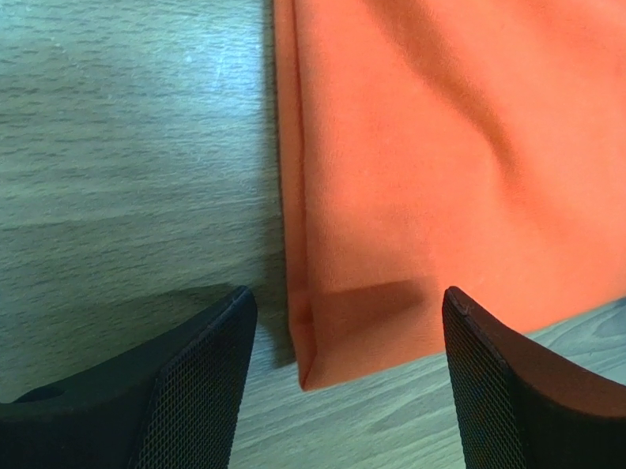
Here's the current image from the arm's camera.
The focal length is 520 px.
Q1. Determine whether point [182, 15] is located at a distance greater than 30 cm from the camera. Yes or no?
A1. no

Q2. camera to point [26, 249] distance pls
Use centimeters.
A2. 12.7 cm

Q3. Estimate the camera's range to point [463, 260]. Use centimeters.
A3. 18.2 cm

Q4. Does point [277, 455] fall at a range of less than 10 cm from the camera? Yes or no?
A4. no

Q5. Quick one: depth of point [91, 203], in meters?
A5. 0.132 m

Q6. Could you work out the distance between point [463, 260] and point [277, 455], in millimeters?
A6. 94 mm

